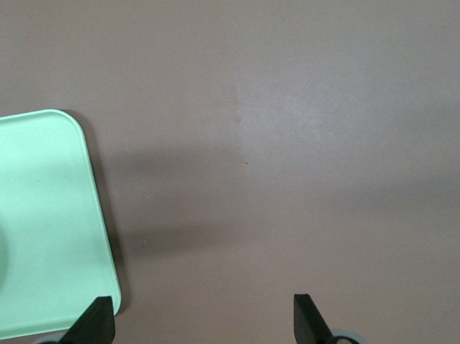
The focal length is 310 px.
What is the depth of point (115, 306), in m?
0.38
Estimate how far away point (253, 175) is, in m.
0.36
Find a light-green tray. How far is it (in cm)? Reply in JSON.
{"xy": [38, 231], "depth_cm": 36.9}
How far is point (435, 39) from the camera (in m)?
0.34
